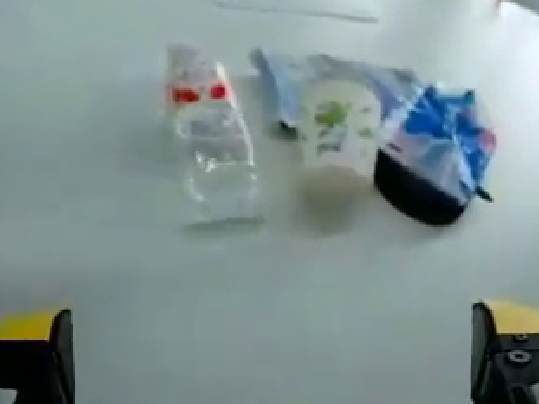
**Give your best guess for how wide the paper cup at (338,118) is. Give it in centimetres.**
5.9 centimetres

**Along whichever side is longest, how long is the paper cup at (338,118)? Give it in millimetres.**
84 millimetres

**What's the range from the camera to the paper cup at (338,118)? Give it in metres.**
0.259 metres

